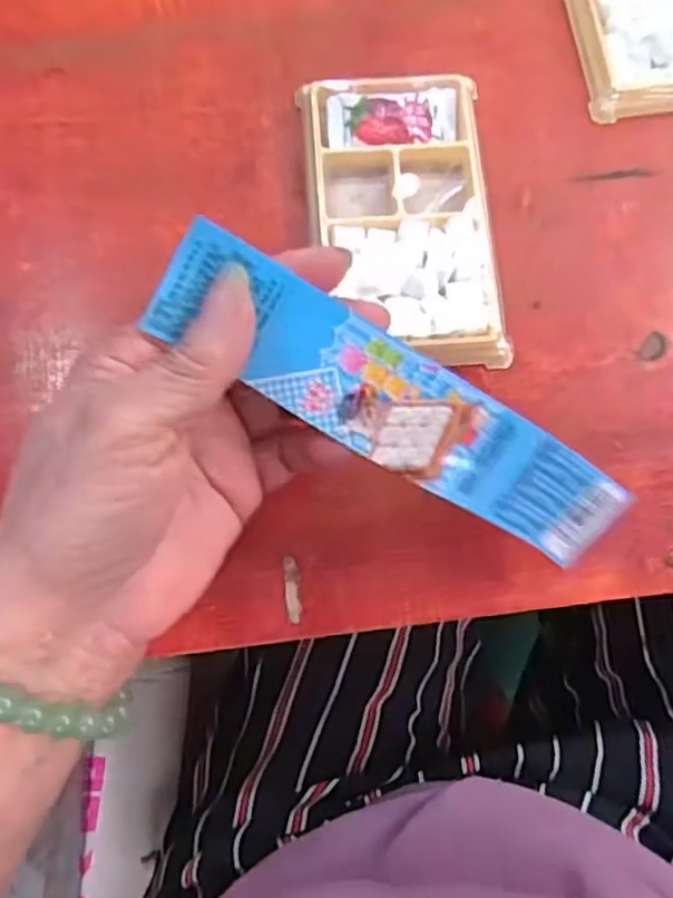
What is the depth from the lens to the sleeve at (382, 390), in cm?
23.6
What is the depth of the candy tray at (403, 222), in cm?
31.1
